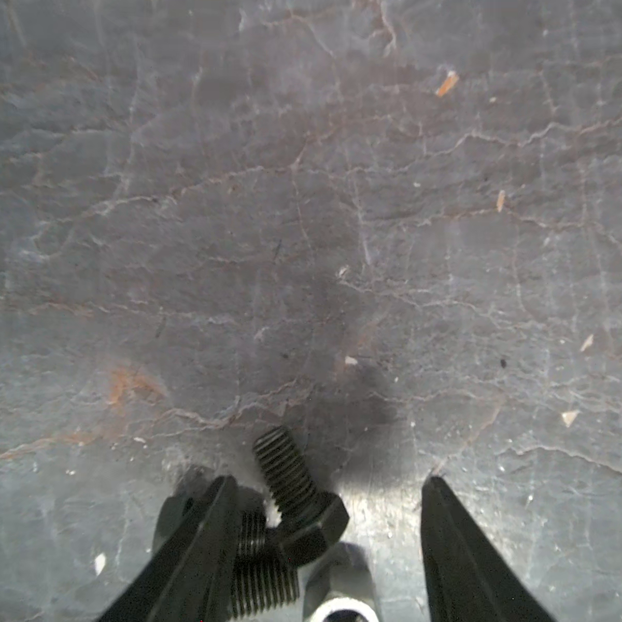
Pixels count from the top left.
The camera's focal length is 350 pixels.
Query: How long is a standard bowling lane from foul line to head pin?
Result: It is 60 feet, or about 18.3 metres, long.
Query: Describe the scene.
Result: Two dark gripper fingers reach in from the bottom of the view over a grey, stone-like surface with pale and rusty veins. Dark bolts and a shiny silver hexagonal piece sit near the fingers. Small light and orange flecks are scattered across the rest of the surface.
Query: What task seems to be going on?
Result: The gripper seems to be positioned to pick up small metal hardware from the surface.
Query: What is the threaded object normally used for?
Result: Fastening parts together.
